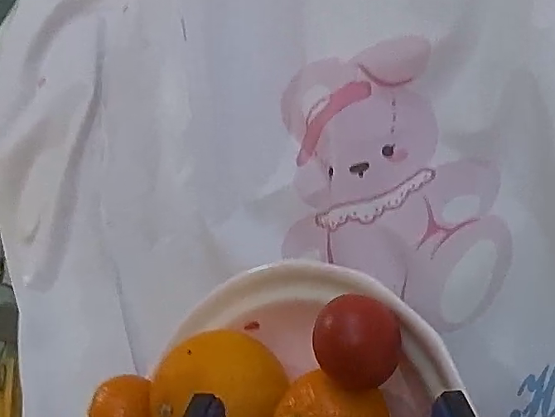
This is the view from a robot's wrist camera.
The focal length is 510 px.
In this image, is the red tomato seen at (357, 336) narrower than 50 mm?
yes

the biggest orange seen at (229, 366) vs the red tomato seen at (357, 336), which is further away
biggest orange

